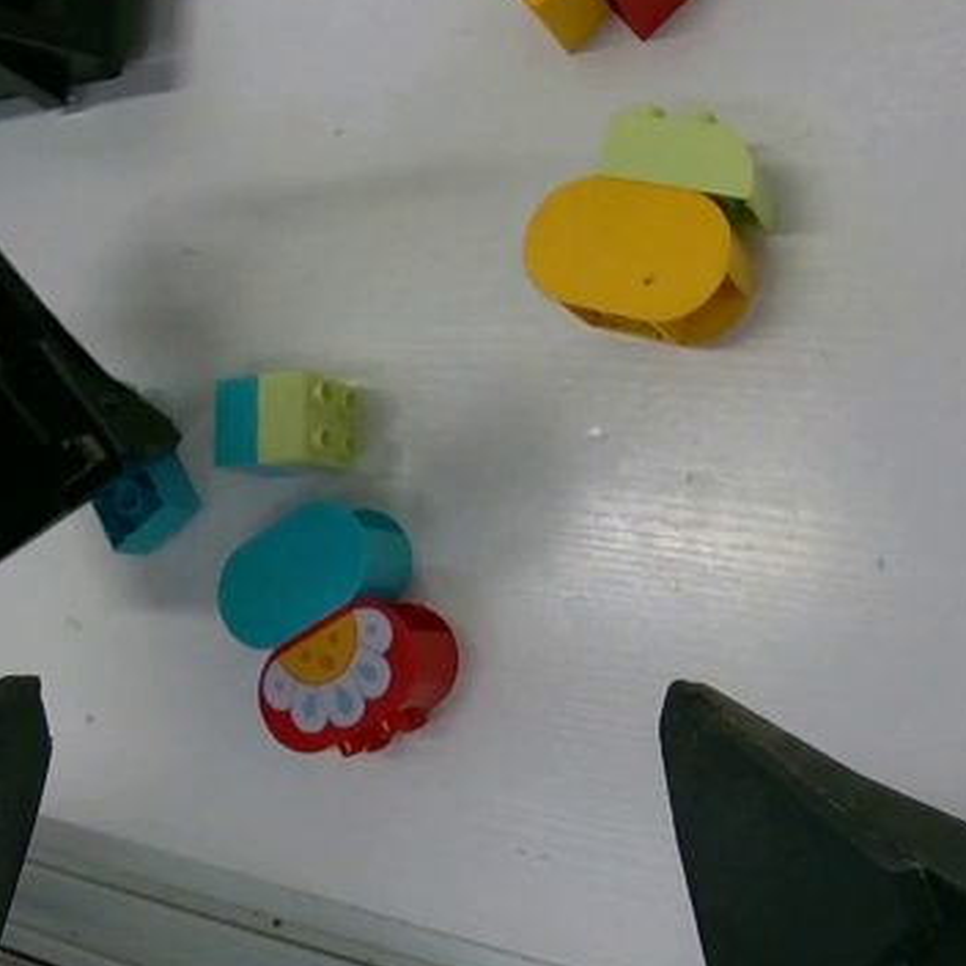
How far does the hand need to go straight ahead to be even with the teal rounded lego at (x=333, y=555)? (Unit: cm) 15.0
Is the tool tip left of the teal rounded lego at (x=333, y=555)? Answer yes or no. no
